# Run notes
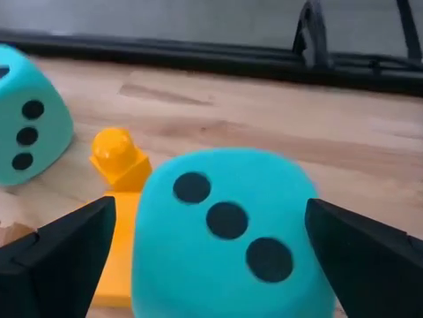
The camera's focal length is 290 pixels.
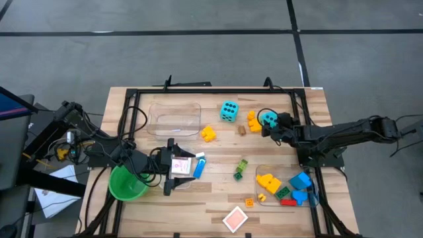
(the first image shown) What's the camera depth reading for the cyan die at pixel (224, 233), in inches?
About 4.4 inches.

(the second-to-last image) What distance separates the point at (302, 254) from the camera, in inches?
About 4.2 inches.

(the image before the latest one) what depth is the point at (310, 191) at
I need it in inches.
About 5.0 inches.

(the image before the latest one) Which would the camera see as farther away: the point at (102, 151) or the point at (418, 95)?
The point at (418, 95).

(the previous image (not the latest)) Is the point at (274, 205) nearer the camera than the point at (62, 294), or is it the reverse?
The point at (62, 294).

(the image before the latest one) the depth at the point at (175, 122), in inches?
About 10.5 inches.

